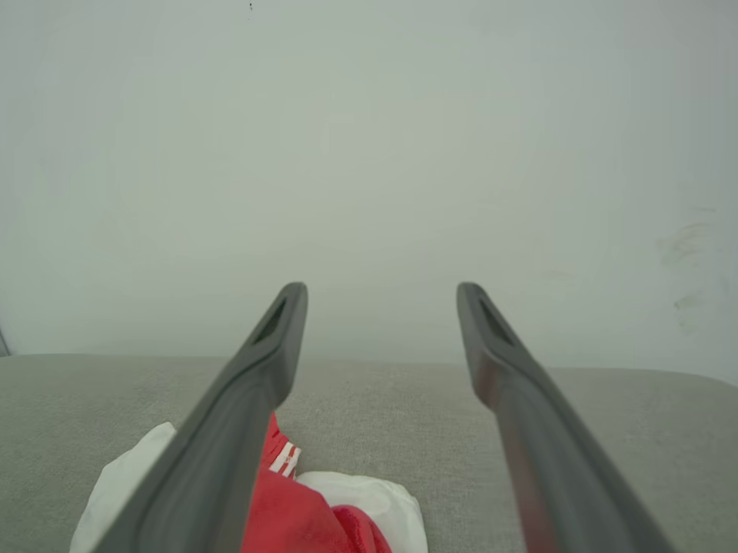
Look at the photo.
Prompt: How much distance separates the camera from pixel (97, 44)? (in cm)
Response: 60.9

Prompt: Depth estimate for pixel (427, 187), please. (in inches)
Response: 23.0

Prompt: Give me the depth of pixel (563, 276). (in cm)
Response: 58.8

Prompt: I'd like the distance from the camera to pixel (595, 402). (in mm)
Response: 380

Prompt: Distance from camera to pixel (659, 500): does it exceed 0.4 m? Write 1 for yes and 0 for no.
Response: 0

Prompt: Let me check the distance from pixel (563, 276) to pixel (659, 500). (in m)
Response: 0.377

